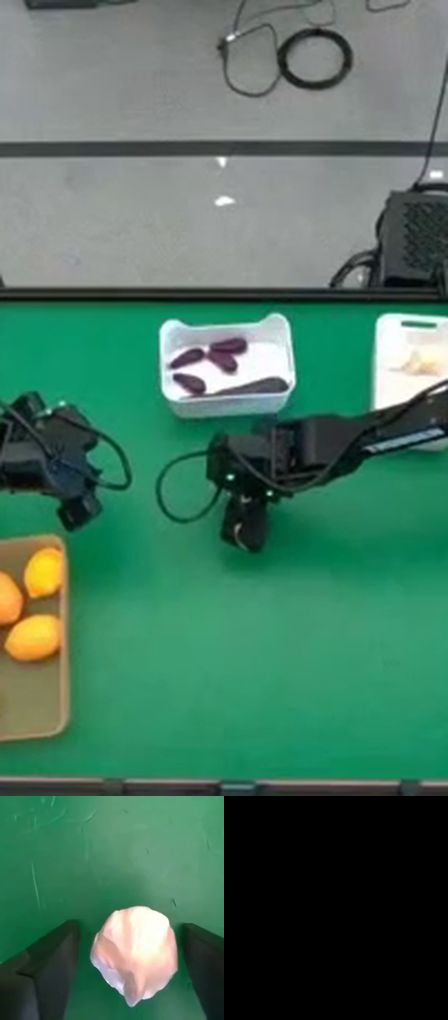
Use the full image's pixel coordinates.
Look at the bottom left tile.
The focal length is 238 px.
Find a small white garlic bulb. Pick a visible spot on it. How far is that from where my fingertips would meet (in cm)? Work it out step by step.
Where the fingertips would meet: at (133, 929), depth ~ 10.9 cm
Small white garlic bulb: at (135, 953), depth ~ 8.2 cm
Ahead = object depth - fingertip depth = 8.2 - 10.9 = -2.7 cm
Right of the fingertips ~ -0.2 cm
Down from the fingertips ~ 0.4 cm
Distance = sqrt(ahead**2 + right**2 + down**2) = sqrt((-2.7)**2 + (-0.2)**2 + 0.4**2) = 2.7 cm
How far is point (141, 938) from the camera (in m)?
0.084
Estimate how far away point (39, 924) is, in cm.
10.7
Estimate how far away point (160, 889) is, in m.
0.106
